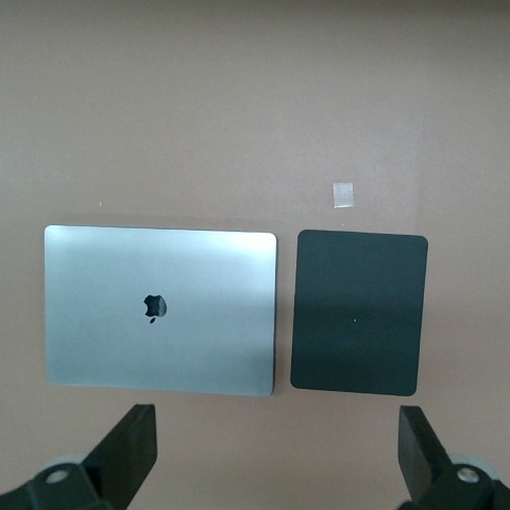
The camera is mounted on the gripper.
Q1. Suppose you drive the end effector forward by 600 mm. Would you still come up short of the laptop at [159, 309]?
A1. No

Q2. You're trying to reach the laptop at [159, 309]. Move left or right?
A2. Left

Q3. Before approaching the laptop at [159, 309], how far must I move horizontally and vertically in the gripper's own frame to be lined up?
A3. 176 mm to the left, 34 mm down

